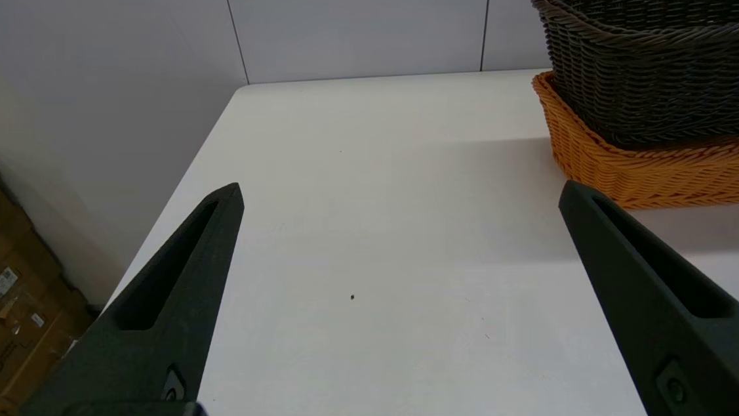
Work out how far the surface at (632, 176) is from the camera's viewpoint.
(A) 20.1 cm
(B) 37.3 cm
(B)

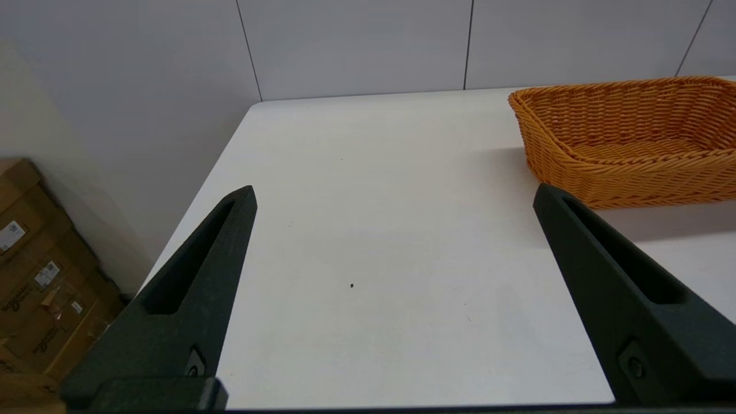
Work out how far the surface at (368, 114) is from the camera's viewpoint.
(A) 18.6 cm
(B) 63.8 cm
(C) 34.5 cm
(B)

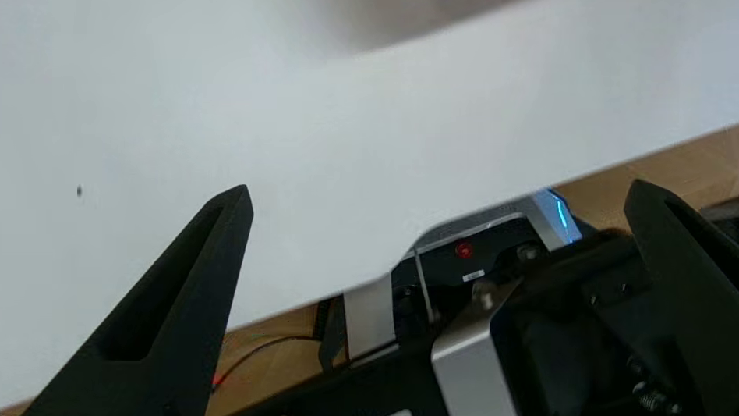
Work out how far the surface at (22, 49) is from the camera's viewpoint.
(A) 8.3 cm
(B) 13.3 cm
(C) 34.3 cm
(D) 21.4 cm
(C)

